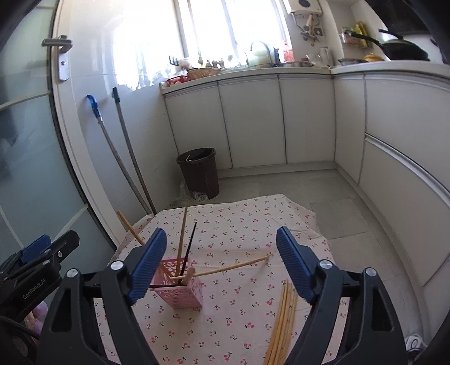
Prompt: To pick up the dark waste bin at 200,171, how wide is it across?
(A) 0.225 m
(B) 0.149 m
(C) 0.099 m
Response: A

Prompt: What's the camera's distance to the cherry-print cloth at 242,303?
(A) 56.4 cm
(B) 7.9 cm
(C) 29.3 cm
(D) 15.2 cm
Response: C

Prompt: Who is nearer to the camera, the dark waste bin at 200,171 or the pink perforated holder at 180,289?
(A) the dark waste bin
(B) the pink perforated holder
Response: B

